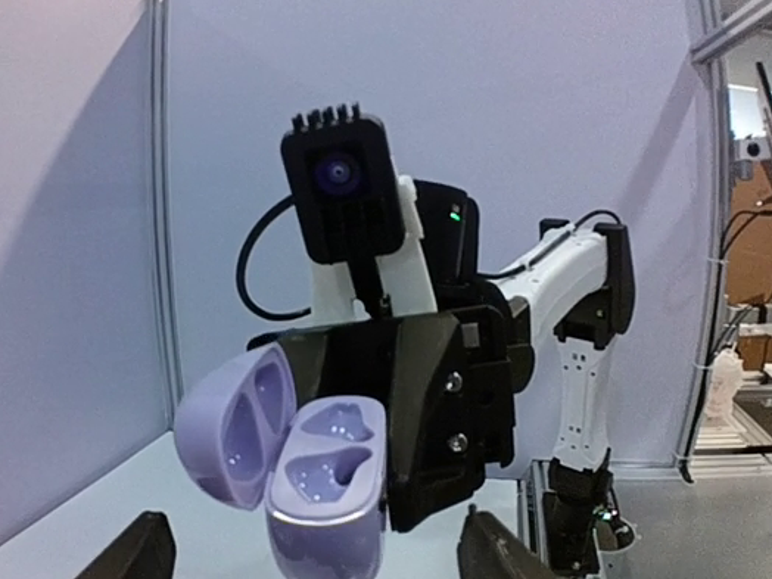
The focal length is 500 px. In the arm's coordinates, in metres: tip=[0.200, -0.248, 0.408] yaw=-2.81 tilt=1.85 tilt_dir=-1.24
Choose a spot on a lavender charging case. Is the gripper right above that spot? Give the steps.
Lavender charging case: at (313, 461)
Spot straight below the gripper: (315, 541)
Gap right in the picture ~ 0.000 m
Gap up in the picture ~ -0.003 m
Picture right, in the arm's axes = (cos(yaw), sin(yaw)) = (cos(-2.81), sin(-2.81)) = (-0.946, -0.326)
Picture up, in the arm's axes = (-sin(yaw), cos(yaw)) = (0.326, -0.946)
Move = gap right * picture right + gap up * picture up = 0.000 * (-0.946, -0.326) + (-0.003) * (0.326, -0.946) = (-0.001, 0.003) m
Goal = tip + move = (0.200, -0.248) + (-0.001, 0.003) = (0.199, -0.245) m
Distance to move = sqrt((-0.001)**2 + 0.003**2) = 0.003 m
Lined up (within 0.02 m)? 0.003 < 0.02, so yes
